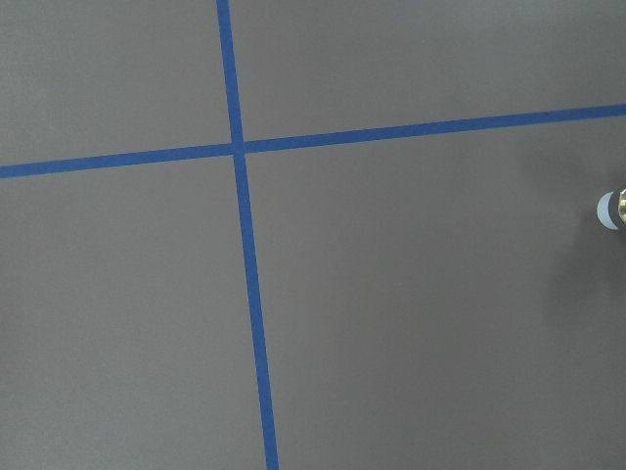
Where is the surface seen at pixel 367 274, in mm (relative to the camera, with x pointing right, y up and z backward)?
(46, -32, -389)

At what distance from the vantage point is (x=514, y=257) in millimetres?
395

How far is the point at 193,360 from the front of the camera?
38.2 centimetres

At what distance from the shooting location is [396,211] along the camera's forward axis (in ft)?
1.281

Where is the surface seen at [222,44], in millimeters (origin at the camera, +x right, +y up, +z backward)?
(-77, 163, -386)

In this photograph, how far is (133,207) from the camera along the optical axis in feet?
1.250

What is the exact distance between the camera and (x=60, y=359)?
37.7 centimetres

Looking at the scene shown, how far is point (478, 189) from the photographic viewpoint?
1.292ft

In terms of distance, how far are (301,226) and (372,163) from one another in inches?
3.21

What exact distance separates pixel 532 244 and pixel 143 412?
36.2 centimetres

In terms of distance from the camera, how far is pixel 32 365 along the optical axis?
1.234 feet

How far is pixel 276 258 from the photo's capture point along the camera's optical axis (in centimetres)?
38.6

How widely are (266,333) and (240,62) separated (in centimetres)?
23.1

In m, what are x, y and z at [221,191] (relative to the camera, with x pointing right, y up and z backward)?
(-0.077, 0.039, -0.384)

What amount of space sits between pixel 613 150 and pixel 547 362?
196 mm

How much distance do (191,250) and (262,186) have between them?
8.1 centimetres

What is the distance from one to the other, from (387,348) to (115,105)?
308 mm

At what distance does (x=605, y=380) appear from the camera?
1.302 ft
